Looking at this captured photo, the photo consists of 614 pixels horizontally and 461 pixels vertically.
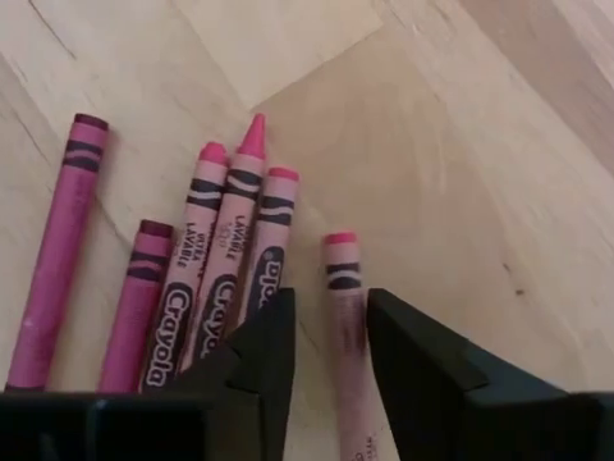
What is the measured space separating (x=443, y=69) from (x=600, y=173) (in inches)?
2.03

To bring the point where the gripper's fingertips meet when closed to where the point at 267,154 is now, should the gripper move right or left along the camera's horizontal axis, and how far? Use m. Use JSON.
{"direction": "left", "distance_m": 0.018}

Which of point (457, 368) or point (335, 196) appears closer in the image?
point (457, 368)

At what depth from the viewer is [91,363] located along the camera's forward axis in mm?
100

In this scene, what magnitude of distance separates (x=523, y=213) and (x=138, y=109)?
10.4 cm

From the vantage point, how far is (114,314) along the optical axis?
3.98 inches

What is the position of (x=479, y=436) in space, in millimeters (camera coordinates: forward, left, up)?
(55, -23, -27)

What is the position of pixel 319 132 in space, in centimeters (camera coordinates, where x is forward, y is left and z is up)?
(10.8, -0.3, 2.5)

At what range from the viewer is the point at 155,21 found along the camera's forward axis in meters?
0.106

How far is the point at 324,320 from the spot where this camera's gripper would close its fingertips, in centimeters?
0.6

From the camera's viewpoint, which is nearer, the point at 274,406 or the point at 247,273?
the point at 274,406

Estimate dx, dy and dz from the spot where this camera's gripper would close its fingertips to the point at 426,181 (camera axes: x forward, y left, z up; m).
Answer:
(0.000, -0.024, 0.032)

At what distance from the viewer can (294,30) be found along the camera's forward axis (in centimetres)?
10.9

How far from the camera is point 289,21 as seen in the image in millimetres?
109

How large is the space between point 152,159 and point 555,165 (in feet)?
0.350

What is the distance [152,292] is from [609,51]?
13.8cm

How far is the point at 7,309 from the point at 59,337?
0.014 m

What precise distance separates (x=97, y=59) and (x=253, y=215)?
2.22 inches

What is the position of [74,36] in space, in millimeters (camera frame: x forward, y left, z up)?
(104, 59, 50)

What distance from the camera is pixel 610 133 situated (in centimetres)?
11.5

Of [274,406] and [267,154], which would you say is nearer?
[274,406]

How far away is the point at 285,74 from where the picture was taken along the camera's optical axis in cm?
10.8

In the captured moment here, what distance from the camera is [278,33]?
108 mm

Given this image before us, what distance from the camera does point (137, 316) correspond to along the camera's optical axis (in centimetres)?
9.6

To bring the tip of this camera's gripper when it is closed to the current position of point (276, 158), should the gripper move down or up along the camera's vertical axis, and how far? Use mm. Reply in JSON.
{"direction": "up", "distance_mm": 38}
